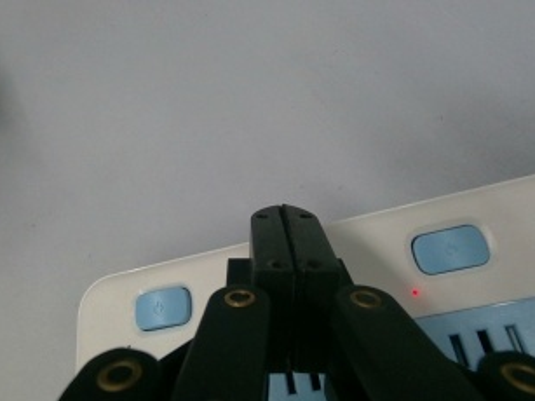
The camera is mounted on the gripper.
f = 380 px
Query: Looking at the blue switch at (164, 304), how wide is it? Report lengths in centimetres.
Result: Roughly 1 centimeter.
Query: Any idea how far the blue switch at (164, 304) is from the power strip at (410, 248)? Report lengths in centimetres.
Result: Roughly 7 centimeters.
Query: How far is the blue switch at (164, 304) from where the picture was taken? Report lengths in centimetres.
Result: Roughly 12 centimeters.
